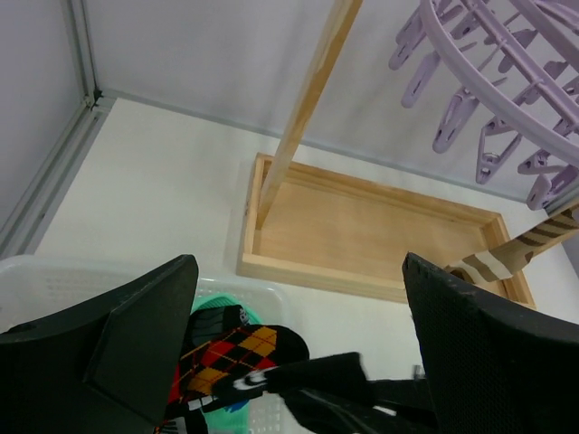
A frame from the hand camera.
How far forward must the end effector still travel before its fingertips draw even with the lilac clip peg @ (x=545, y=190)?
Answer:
Depth-wise, along the approach, the lilac clip peg @ (x=545, y=190) lies in front of the fingers by 17.5 cm.
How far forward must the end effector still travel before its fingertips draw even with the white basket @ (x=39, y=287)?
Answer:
Depth-wise, along the approach, the white basket lies in front of the fingers by 11.8 cm.
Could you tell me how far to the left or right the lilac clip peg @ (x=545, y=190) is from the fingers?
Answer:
The lateral move that lines the hand up with the lilac clip peg @ (x=545, y=190) is 25.7 cm to the right.
